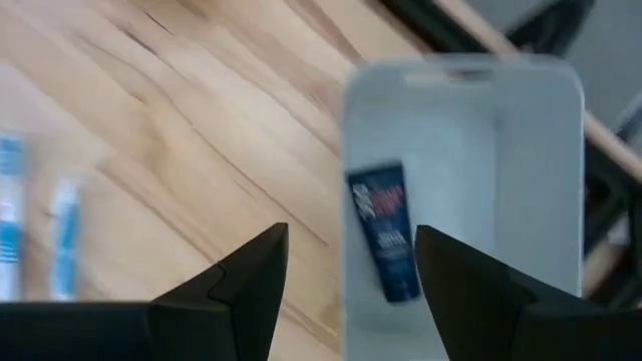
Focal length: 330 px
- the dark navy tube width, estimated: 34 millimetres
- the dark navy tube long side: 106 millimetres
- the dark navy tube depth: 256 millimetres
